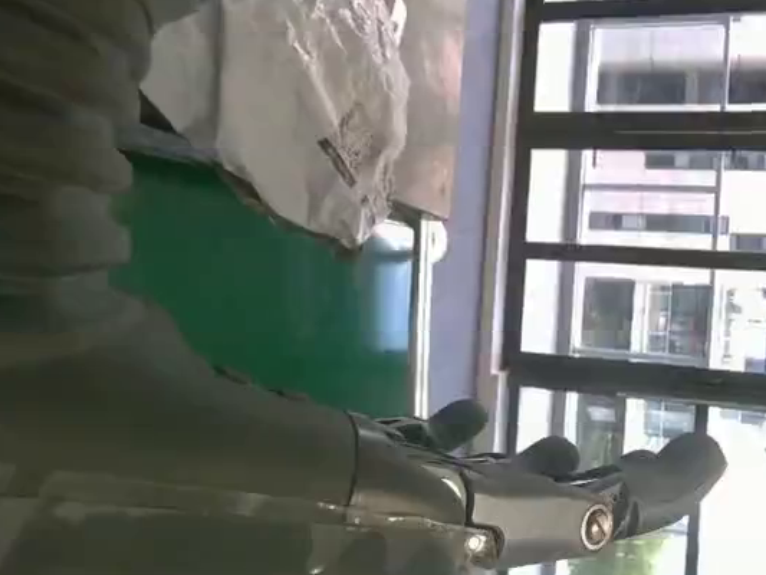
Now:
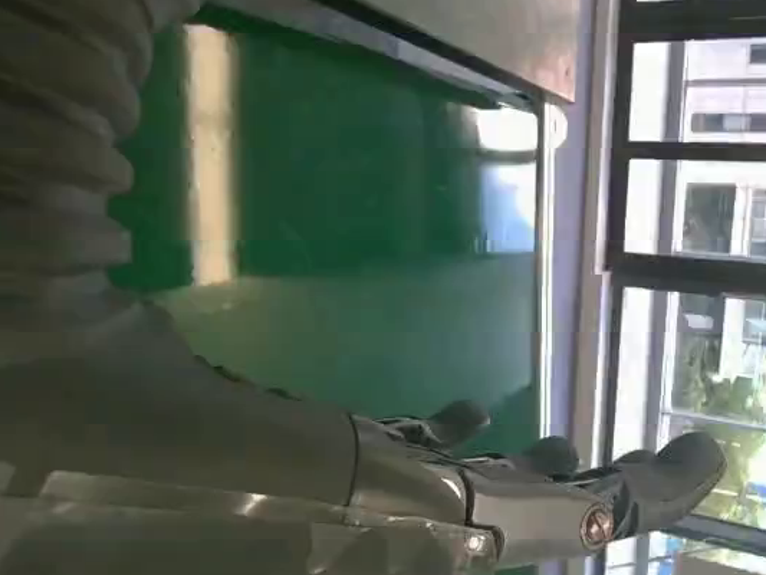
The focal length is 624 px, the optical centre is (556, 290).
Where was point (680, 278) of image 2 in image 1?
[577, 378]
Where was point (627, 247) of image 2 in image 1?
[524, 347]
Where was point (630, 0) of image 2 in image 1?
[527, 111]
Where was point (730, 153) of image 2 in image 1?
[623, 255]
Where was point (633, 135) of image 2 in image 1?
[530, 236]
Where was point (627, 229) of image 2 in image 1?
[524, 327]
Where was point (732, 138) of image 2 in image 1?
[626, 239]
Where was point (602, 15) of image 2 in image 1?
[501, 122]
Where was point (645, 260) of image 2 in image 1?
[542, 360]
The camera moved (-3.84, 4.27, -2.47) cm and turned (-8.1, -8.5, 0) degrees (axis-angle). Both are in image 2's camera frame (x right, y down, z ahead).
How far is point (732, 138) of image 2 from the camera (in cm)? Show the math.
Same point in image 1: (626, 239)
Lens distortion: small
Corrected for the turn = (626, 239) rotated by (8.1, 8.5, 0) degrees = (725, 146)
Parallax in y = 146 - 138 = 8 px, too small to triangulate
Depth by eye ~ 273.1 cm
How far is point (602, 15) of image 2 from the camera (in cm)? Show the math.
Same point in image 1: (501, 122)
Lens distortion: small
Corrected for the turn = (501, 122) rotated by (8.1, 8.5, 0) degrees = (593, 23)
Parallax in x = 593 - 602 = -9 px, too small to triangulate
Depth by eye ~ 273.2 cm
